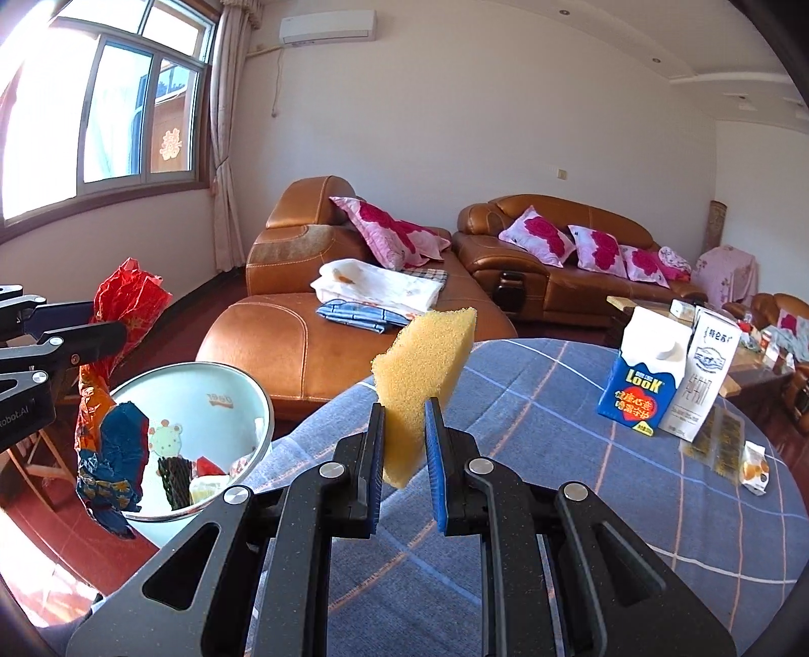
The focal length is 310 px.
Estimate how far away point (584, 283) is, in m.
1.704
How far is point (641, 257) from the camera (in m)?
1.951
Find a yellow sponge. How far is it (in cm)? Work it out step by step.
Pixel: (425, 359)
Endpoints: (372, 370), (446, 403)
Apparent span = √((446 − 372)² + (403 − 370)²) = 81 px
Physical span ≈ 3.6 cm
Distance = focal length × physical span ÷ apparent span = 310 × 3.6 ÷ 81 = 13.8 cm
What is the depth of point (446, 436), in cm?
9.3
